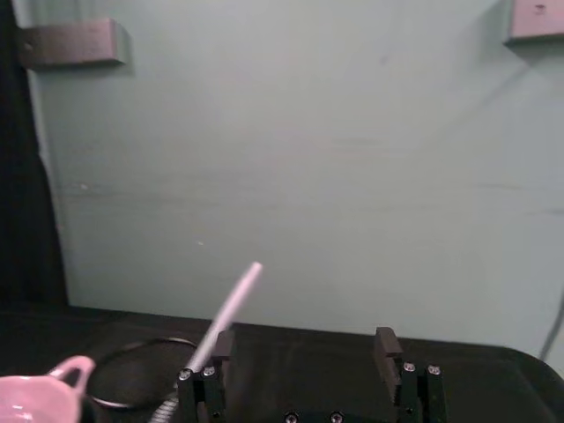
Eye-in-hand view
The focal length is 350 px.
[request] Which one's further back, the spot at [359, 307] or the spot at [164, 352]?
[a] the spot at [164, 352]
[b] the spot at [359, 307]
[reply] [b] the spot at [359, 307]
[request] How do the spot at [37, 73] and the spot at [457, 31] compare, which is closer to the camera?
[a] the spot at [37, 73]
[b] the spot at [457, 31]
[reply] [b] the spot at [457, 31]
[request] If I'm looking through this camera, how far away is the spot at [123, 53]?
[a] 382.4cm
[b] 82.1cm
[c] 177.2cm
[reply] [b] 82.1cm
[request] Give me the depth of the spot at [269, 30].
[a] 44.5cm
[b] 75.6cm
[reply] [b] 75.6cm
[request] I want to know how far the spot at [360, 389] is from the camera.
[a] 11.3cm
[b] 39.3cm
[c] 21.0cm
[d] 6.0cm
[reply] [b] 39.3cm
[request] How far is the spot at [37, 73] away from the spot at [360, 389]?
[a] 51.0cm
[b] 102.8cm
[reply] [b] 102.8cm
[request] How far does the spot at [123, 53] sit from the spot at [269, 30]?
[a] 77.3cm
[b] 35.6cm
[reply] [b] 35.6cm
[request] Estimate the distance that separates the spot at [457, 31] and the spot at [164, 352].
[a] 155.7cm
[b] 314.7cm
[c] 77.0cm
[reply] [c] 77.0cm
